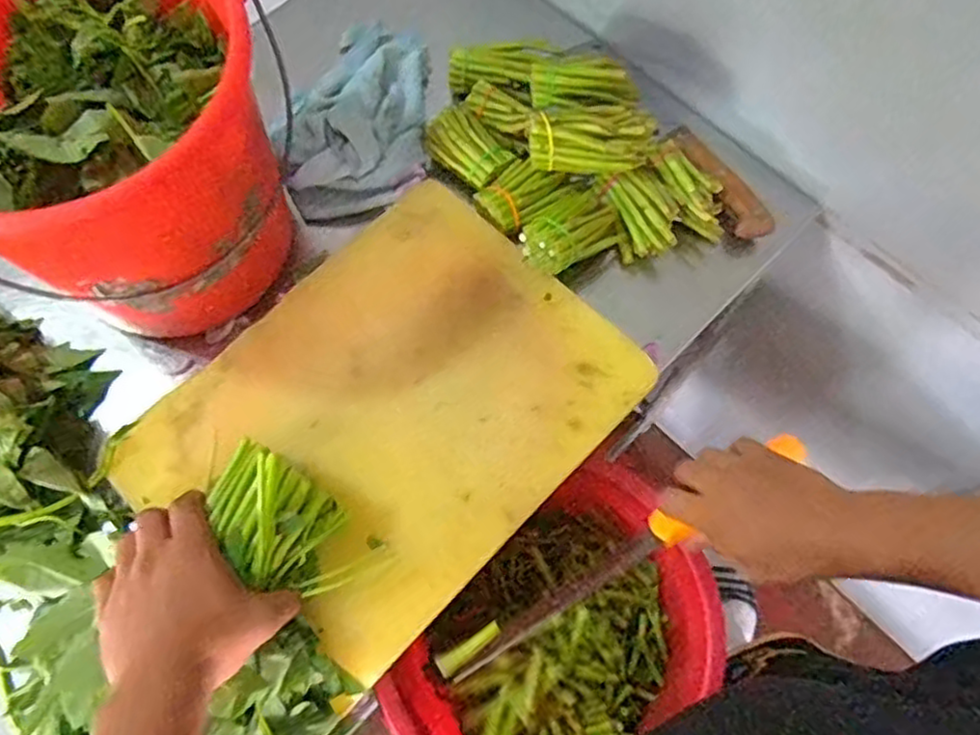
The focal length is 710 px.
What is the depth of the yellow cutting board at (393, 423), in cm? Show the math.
Edges: (446, 185), (138, 511)
Physical span ≈ 38.9 cm
Apparent span = √((446 - 138)² + (511 - 185)²) = 448 px
Depth = focal length · physical span / apparent span = 710 · 38.9 / 448 = 61.6 cm
